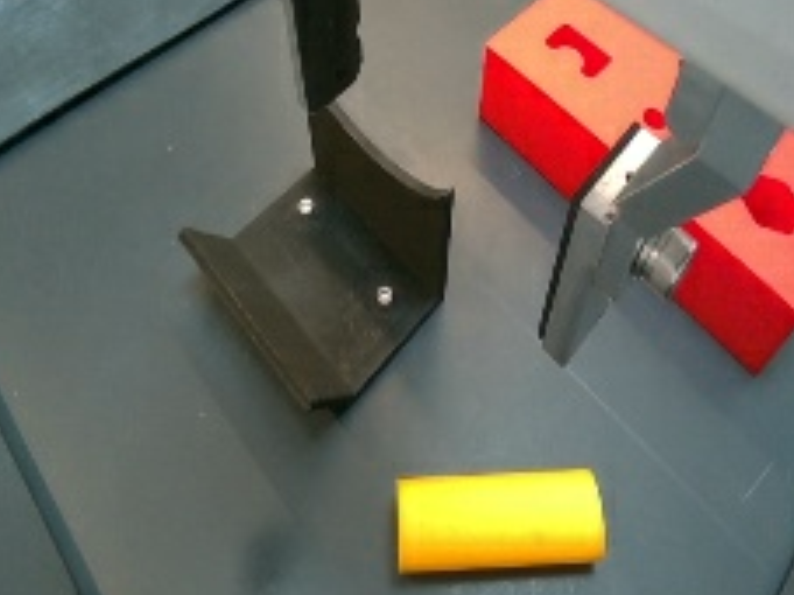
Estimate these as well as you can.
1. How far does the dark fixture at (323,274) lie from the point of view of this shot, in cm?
34.2 cm
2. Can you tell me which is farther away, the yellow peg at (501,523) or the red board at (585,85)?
the red board
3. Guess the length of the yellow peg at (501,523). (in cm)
9.9 cm
